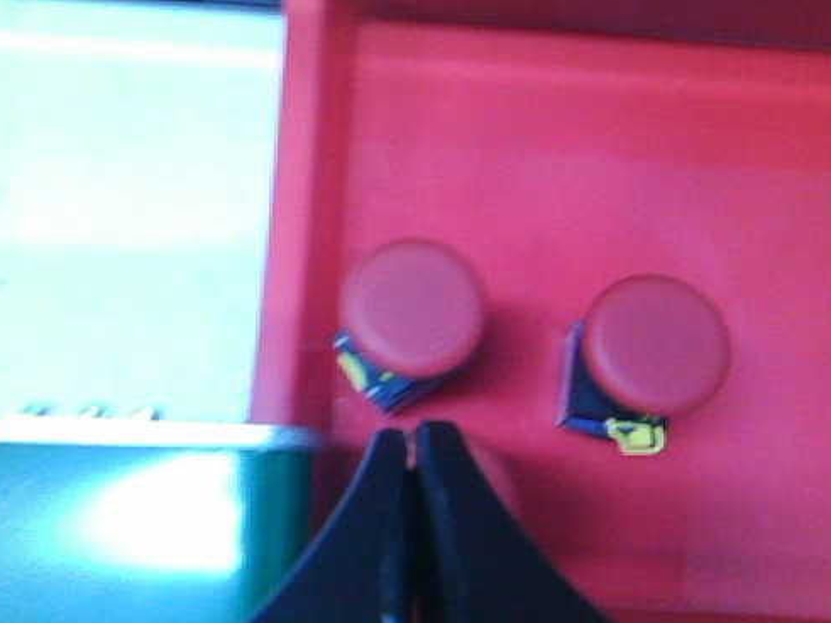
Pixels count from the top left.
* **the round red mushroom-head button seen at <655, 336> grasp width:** 3.8 cm
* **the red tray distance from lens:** 32.1 cm
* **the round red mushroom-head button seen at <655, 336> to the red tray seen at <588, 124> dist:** 12.6 cm
